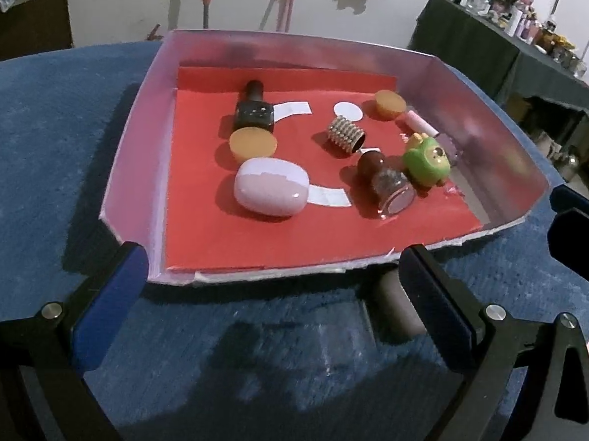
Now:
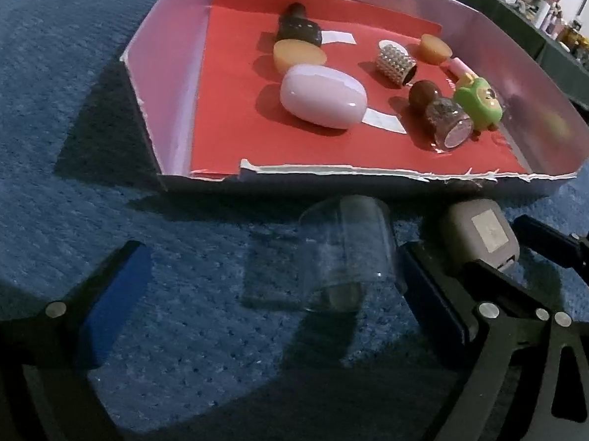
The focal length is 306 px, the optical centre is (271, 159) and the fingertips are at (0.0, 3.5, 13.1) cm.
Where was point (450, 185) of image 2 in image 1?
[370, 267]
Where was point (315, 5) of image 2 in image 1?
[273, 79]
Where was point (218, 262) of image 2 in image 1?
[193, 334]
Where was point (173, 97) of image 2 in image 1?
[147, 206]
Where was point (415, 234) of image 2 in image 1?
[351, 299]
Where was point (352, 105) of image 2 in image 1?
[295, 195]
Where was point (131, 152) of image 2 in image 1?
[117, 255]
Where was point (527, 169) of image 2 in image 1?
[479, 216]
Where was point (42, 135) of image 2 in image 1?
[47, 235]
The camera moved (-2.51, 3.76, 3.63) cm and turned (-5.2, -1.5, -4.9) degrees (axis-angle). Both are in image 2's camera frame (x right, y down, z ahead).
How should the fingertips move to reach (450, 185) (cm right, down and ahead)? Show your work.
Same point in image 1: (370, 267)
Lens distortion: too large to triangulate
Depth ≈ 12.4 cm
Right of the camera ≈ 8.3 cm
Down from the camera ≈ 1.2 cm
From the fingertips = (right, down, depth) − fingertips = (8.3, 1.2, 12.4) − (0.0, 3.5, 13.1) = (8.3, -2.3, -0.7) cm
Between the fingers? no
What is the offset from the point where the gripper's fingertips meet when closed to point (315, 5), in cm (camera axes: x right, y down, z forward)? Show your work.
Same point in image 1: (273, 79)
Lens distortion: too large to triangulate
Depth ≈ 26.5 cm
Right of the camera ≈ 4.3 cm
Down from the camera ≈ -14.8 cm
From the fingertips = (right, down, depth) − fingertips = (4.3, -14.8, 26.5) − (0.0, 3.5, 13.1) = (4.3, -18.3, 13.4) cm
Between the fingers? no
